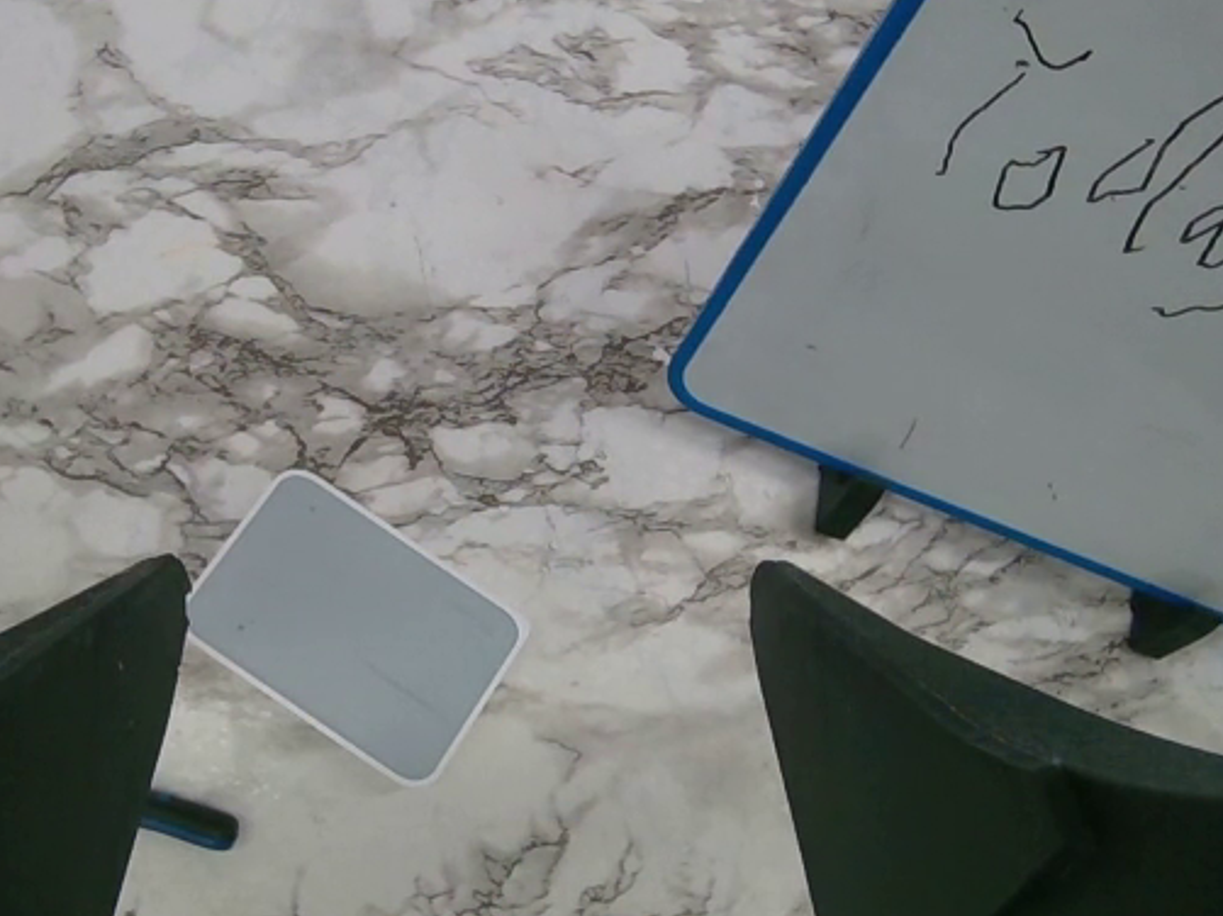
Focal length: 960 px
Question: To grasp the white rounded-corner whiteboard located at 347,622, what opening width is needed, in inches? Leave out the unit.
Answer: 2.6

Question: I want to know how far the white rounded-corner whiteboard located at 347,622 is from the camera. In inches, please. Leave out the unit.
Answer: 12.7

Question: The white rounded-corner whiteboard located at 347,622 — how long is it, in inches? Leave out the unit.
Answer: 4.0

